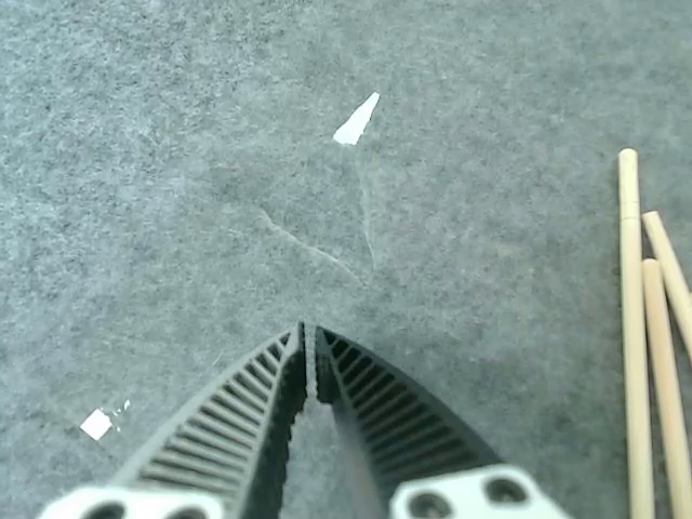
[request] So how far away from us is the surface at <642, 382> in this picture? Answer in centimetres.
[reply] 14.5 centimetres.
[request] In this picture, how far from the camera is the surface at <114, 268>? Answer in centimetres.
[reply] 16.6 centimetres.
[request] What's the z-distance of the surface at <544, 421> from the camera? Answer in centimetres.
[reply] 14.9 centimetres.
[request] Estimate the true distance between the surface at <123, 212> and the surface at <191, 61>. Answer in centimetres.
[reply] 6.5 centimetres.
